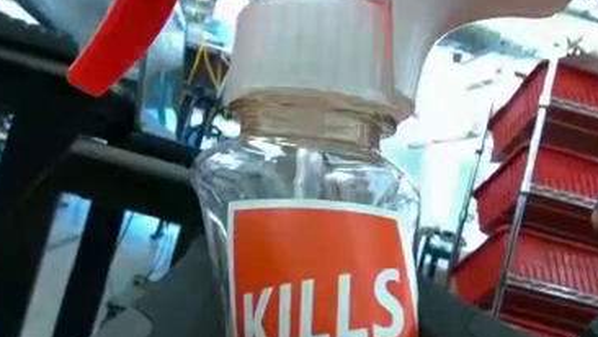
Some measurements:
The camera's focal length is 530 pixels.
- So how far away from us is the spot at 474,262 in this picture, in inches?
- approximately 96.2 in
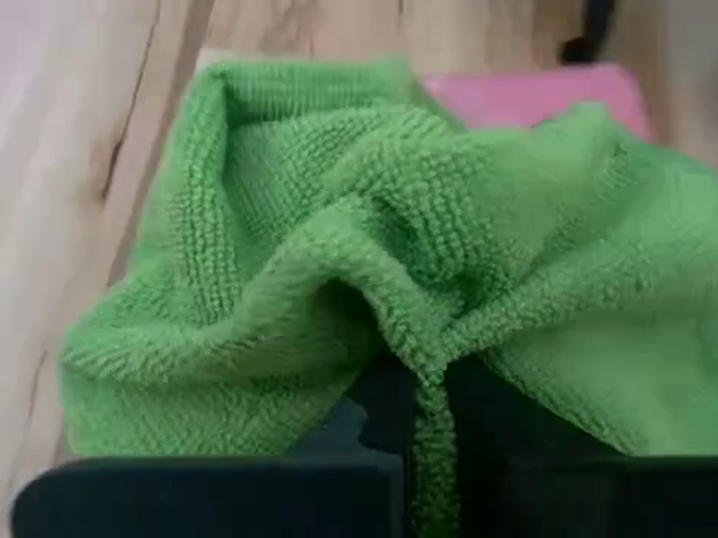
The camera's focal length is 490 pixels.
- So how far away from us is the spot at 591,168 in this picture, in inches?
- approximately 3.9 in
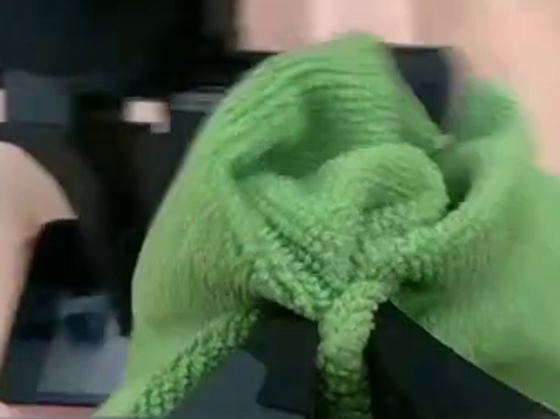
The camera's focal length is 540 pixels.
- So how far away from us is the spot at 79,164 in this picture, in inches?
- approximately 5.7 in
